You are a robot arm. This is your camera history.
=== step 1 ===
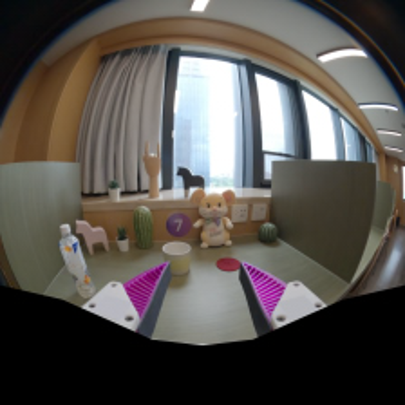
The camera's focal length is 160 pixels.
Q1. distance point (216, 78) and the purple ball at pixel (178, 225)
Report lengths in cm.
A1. 142.2 centimeters

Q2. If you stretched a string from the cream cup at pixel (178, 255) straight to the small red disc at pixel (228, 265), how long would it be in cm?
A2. 19.8 centimeters

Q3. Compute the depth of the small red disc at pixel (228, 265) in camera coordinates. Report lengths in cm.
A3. 53.5 centimeters

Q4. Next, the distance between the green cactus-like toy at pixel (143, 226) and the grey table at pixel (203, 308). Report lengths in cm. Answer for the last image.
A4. 40.6 centimeters

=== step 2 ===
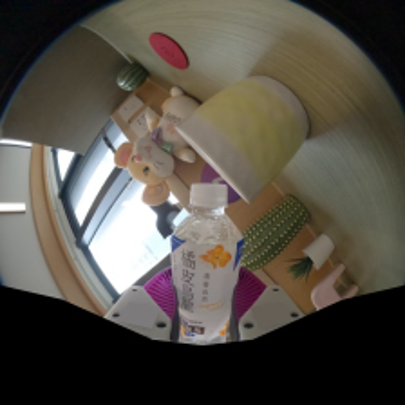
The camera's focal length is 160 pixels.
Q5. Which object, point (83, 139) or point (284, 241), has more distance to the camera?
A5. point (83, 139)

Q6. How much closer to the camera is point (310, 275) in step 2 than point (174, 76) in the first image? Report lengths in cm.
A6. 69.4 centimeters

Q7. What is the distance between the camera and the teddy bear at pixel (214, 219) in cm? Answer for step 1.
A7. 67.1 centimeters

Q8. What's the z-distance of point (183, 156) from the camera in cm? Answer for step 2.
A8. 32.7 centimeters

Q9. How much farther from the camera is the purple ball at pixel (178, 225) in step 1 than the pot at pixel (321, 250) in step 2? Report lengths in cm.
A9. 50.5 centimeters

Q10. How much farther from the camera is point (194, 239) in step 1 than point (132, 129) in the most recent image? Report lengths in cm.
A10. 33.6 centimeters

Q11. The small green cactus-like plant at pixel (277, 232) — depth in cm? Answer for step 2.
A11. 26.5 centimeters

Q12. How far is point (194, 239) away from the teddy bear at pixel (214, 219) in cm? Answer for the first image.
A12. 16.9 centimeters

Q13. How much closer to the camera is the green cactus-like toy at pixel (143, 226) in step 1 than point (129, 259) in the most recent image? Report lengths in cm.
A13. 55.8 centimeters

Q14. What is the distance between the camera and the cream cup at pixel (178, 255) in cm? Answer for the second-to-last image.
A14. 45.3 centimeters

